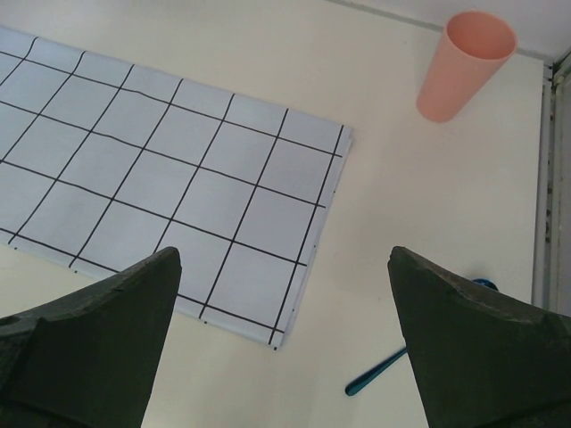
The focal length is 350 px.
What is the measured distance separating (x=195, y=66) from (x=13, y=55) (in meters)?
0.28

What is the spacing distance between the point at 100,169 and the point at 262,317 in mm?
288

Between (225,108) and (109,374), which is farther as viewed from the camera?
(225,108)

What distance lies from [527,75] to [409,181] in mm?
310

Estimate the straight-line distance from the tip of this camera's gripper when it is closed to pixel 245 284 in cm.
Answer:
27.0

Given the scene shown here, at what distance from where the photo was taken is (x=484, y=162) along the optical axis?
49.5cm

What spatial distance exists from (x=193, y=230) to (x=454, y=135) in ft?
1.30

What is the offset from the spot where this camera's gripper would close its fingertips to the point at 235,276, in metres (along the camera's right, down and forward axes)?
(-0.061, 0.057, 0.261)

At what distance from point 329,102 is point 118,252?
358mm

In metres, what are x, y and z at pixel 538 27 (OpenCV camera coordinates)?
(0.422, -0.315, 0.583)

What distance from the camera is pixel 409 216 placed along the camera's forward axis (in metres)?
0.45

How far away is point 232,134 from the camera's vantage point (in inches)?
19.32

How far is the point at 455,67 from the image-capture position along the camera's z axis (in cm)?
42.1

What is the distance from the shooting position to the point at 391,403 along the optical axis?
36.5 cm

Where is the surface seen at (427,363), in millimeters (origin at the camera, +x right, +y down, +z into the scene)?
(44, 47, 110)

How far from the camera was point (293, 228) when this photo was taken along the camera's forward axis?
17.25 inches

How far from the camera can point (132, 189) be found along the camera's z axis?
1.472ft

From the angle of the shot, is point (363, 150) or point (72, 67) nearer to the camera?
point (363, 150)

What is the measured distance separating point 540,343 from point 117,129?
528 mm

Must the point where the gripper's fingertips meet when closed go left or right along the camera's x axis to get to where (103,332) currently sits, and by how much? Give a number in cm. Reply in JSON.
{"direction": "left", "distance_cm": 4.4}

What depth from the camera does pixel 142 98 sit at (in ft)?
1.67

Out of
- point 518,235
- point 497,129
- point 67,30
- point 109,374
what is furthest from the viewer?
point 67,30

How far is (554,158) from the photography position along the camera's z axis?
20.92 inches

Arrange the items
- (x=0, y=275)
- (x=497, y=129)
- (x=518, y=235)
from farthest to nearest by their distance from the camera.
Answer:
(x=497, y=129), (x=518, y=235), (x=0, y=275)

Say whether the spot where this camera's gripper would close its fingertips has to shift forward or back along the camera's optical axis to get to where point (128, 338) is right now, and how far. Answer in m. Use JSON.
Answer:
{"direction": "back", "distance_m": 0.050}

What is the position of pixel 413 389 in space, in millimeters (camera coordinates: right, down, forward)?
(135, 189, 372)

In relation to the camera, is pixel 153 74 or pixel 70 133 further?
pixel 153 74
